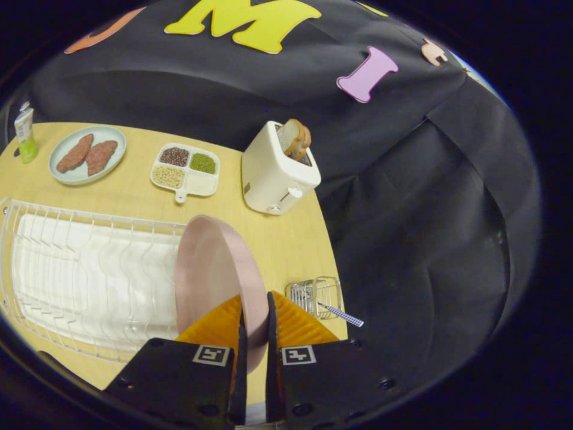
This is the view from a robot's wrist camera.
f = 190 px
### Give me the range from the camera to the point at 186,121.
~480 mm

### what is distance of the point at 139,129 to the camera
~381 mm

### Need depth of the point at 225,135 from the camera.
~583 mm

